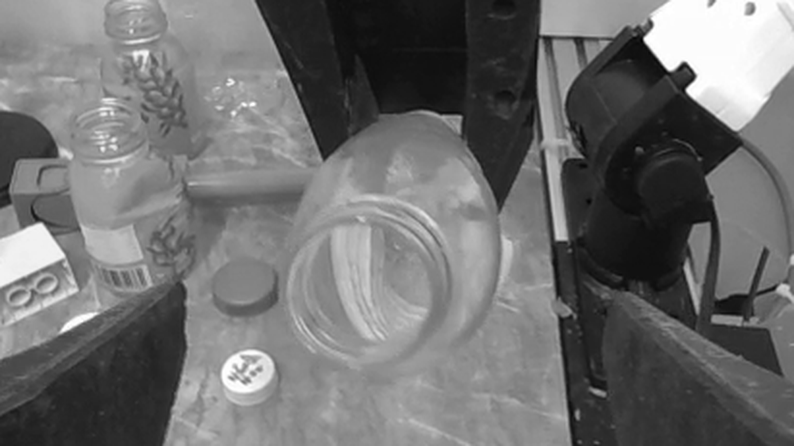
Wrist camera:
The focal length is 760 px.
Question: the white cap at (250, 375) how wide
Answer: 30 millimetres.

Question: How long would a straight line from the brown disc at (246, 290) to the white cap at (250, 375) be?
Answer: 63 millimetres.

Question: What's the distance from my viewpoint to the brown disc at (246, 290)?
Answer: 457 millimetres.

